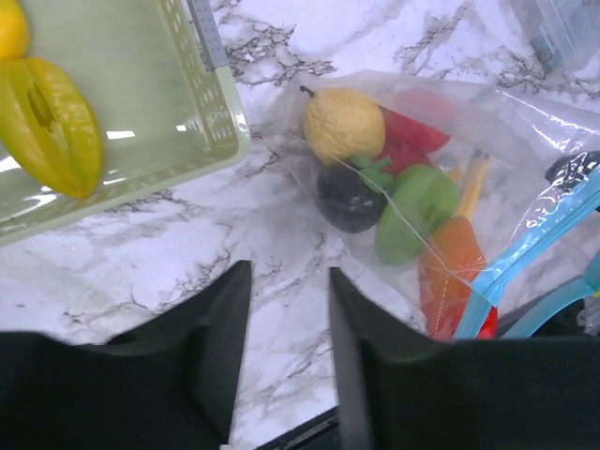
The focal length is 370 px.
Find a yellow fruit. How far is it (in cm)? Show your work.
Pixel: (344, 126)
Opposite edges: (341, 88), (346, 159)
Span in pixels = √((346 − 341)² + (159 − 88)²) = 71 px
True span ≈ 7.3 cm
Depth = focal length × true span ÷ span in pixels = 370 × 7.3 ÷ 71 = 38.0 cm
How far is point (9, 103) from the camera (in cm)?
22.5
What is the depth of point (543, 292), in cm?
57.4
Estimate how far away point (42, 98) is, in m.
0.24
